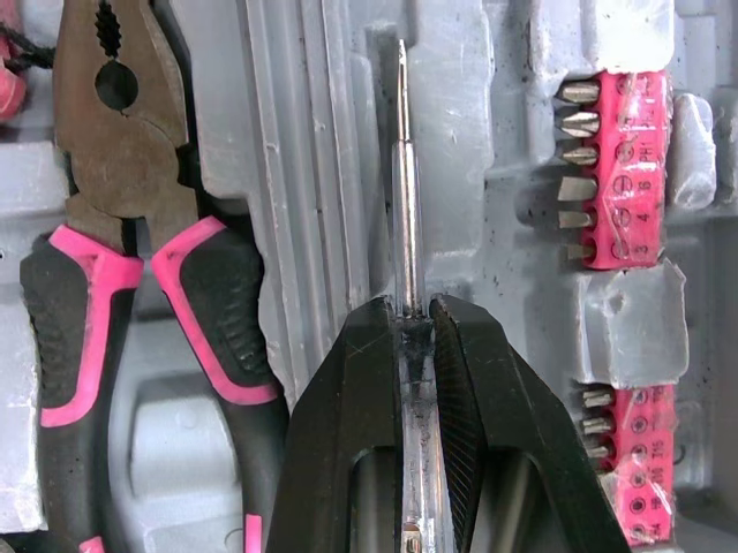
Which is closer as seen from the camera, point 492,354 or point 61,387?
point 492,354

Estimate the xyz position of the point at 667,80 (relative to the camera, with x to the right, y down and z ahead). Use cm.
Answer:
(7.2, -4.7, 10.8)

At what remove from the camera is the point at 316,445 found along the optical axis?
60 millimetres

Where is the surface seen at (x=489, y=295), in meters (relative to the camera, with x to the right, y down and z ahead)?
(0.031, 0.006, 0.118)

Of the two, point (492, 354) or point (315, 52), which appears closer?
point (492, 354)

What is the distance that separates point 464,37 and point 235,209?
0.217 feet

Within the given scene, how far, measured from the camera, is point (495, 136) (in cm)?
11.1

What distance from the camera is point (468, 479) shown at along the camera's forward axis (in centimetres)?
6.5

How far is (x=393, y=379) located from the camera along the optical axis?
6.8 centimetres

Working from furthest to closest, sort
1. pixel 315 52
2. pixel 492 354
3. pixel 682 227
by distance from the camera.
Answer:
pixel 682 227
pixel 315 52
pixel 492 354

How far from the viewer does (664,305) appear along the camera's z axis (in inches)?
4.56

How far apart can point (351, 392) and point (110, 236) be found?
6.9 cm

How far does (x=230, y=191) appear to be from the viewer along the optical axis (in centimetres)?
10.1

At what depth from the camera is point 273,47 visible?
0.318 feet

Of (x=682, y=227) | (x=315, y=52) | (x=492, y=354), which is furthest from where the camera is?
(x=682, y=227)

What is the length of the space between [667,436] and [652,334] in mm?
29

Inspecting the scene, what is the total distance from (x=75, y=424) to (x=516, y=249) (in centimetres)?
11.4

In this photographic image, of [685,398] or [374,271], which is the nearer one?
[374,271]

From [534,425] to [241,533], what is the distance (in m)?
0.09

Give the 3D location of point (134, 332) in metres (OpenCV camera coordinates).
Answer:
(-0.057, 0.014, 0.109)

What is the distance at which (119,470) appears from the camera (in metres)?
0.11

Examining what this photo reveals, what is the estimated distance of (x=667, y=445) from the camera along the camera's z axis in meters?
0.12
